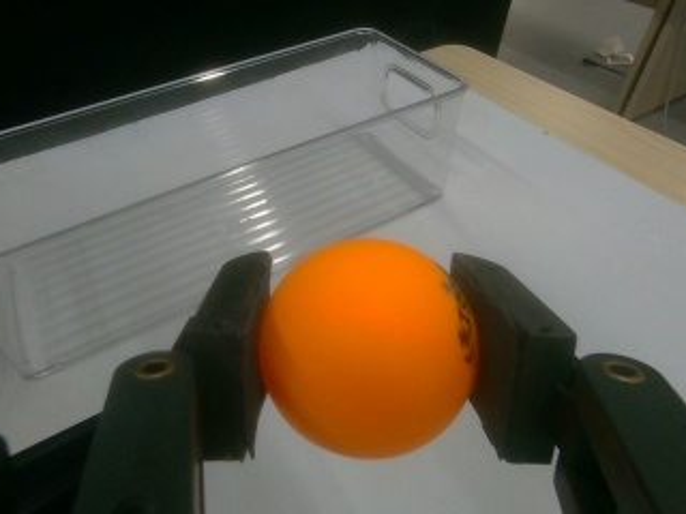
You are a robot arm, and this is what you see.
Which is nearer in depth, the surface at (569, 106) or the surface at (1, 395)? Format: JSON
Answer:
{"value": "surface at (1, 395)"}
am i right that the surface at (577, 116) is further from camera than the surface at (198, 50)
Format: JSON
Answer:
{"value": false}
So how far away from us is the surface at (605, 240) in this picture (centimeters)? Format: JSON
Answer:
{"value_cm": 26.9}
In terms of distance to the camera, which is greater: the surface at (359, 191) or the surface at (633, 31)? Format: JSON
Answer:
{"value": "surface at (633, 31)"}
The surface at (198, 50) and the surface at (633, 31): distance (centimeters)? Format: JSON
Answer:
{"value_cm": 200.3}
